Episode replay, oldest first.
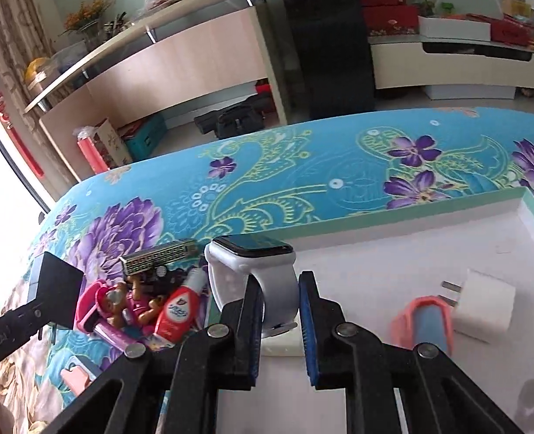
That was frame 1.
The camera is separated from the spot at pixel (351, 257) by 21.4 cm.
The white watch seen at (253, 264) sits 11.2 cm from the camera.
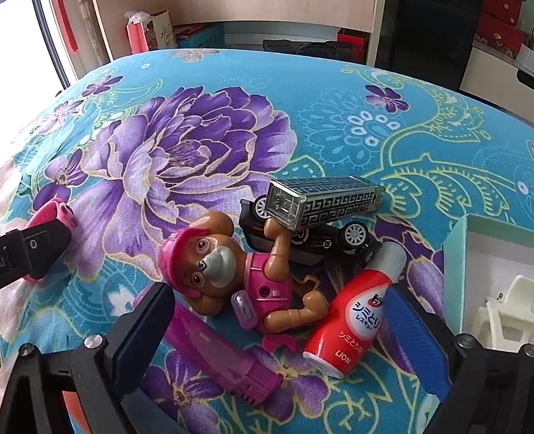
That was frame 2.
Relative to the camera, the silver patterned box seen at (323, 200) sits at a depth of 10.9 cm.
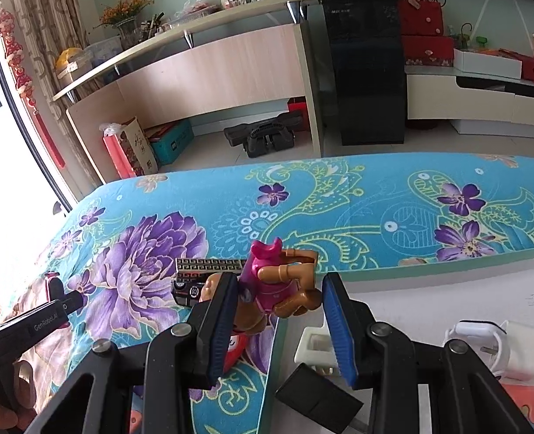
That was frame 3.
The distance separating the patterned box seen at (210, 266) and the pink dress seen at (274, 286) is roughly 14.5 cm.
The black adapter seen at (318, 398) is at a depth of 13.6 cm.
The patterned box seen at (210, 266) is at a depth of 25.2 cm.
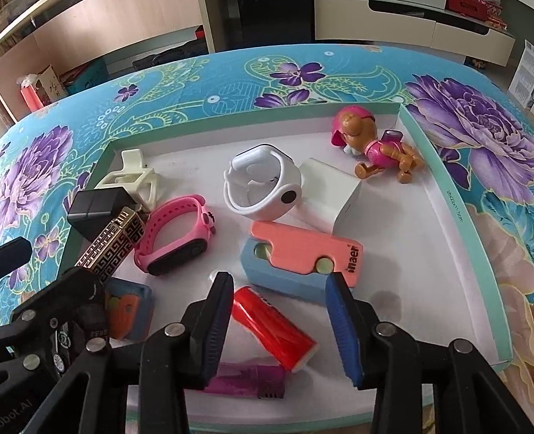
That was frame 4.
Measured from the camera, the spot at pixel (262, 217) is 16.7 cm away.
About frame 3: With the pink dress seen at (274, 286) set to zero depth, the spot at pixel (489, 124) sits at 88.0 cm.
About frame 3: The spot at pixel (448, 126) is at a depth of 118.8 cm.
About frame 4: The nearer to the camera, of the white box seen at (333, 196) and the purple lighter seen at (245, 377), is the purple lighter.
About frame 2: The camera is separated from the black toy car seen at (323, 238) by 11.9 cm.
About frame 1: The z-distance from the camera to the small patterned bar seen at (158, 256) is 23.8 cm.
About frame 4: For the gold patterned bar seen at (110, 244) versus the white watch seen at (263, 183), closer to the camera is the gold patterned bar.
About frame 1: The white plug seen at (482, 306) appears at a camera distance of 12.3 cm.
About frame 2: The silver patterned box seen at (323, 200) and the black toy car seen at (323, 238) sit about 1.9 cm from each other.
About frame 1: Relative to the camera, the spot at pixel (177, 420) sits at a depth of 4.4 cm.
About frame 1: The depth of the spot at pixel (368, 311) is 17.8 cm.
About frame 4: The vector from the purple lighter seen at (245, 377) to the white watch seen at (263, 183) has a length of 13.2 cm.
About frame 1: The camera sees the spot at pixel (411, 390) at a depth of 5.5 cm.
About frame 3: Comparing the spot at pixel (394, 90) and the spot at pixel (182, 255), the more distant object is the spot at pixel (394, 90).
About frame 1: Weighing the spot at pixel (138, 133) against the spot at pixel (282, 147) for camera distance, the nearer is the spot at pixel (282, 147).
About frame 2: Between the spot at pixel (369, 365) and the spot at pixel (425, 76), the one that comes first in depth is the spot at pixel (369, 365).
